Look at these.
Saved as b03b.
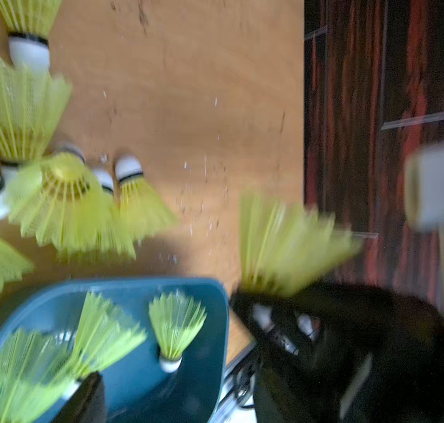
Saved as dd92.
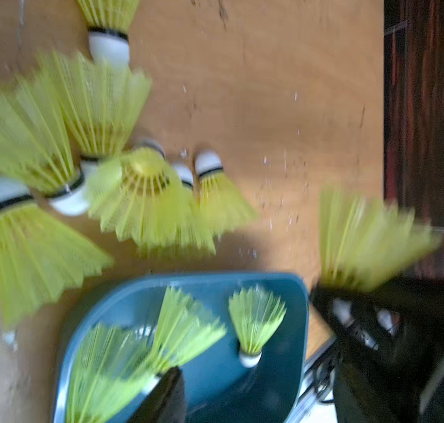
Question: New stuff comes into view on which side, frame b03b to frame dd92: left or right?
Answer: left

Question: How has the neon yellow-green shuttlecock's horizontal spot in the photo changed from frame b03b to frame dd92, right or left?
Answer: right

